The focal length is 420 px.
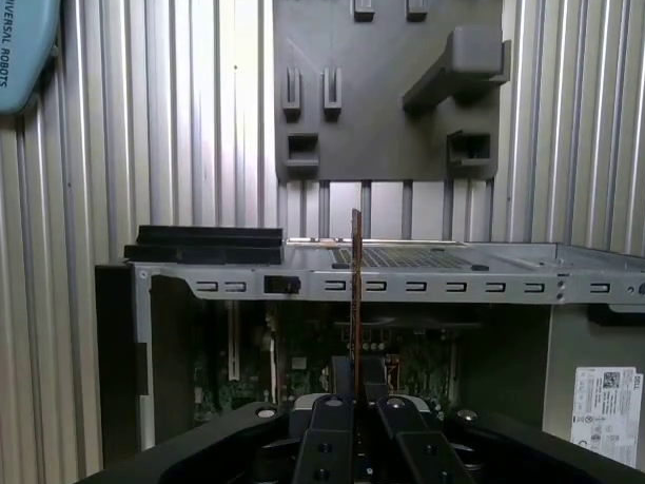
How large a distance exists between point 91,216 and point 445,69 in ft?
1.079

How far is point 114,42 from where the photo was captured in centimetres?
37.1

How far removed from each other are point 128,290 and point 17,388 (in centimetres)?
28.7

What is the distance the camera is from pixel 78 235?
1.268ft

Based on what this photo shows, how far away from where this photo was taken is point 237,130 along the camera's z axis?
1.255 feet

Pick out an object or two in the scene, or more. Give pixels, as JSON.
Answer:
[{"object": "ram", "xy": [354, 285]}]

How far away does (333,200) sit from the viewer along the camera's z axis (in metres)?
0.391

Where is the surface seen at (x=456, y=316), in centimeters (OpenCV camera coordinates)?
(8.0, 4.4, 24.7)

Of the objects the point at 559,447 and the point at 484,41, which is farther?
the point at 484,41

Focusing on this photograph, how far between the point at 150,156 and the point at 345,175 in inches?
7.09

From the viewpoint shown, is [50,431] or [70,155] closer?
[70,155]

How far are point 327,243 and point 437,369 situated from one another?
0.544ft

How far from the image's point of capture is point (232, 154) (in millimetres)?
384

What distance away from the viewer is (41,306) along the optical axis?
0.393 meters

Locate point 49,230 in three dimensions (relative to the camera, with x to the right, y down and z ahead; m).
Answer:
(-0.256, -0.011, 0.385)

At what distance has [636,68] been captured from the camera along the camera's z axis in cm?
38.9

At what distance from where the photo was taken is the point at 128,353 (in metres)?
0.228

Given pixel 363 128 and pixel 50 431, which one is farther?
pixel 50 431
